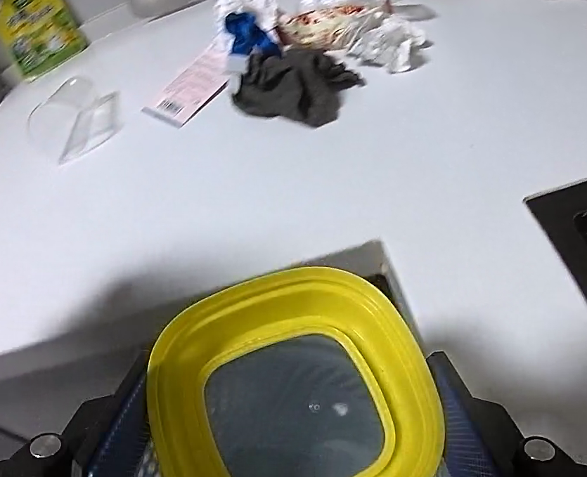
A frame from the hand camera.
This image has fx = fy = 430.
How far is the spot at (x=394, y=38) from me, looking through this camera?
approximately 0.338 m
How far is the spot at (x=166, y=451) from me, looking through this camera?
approximately 0.095 m
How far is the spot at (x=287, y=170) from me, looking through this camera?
approximately 0.302 m
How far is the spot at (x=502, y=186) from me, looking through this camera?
approximately 0.251 m
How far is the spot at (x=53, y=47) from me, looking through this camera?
approximately 0.599 m
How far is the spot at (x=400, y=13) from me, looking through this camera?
approximately 0.429 m
